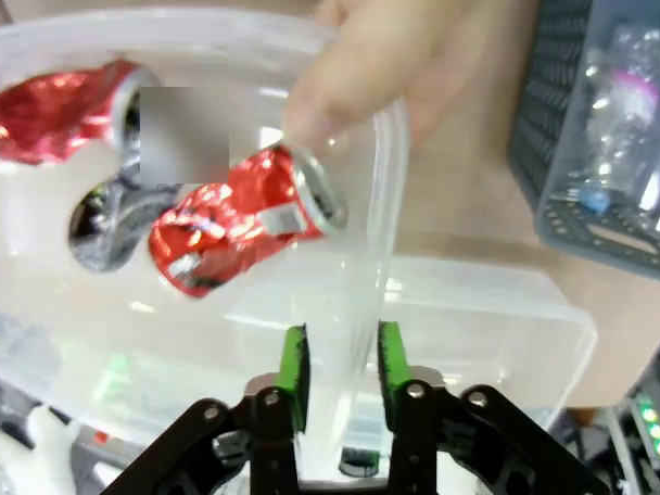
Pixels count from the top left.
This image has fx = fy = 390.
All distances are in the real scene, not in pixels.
Q1. Between the spot at (570, 438) and the spot at (571, 419), how far is it? No need to be exact.
A1. 99mm.

Q2. Quick one: depth of the spot at (649, 302)? No need to be exact.
A2. 369mm.

Q3. Give me the range from the camera to the spot at (594, 455). No need to be exact.
A3. 1806mm.

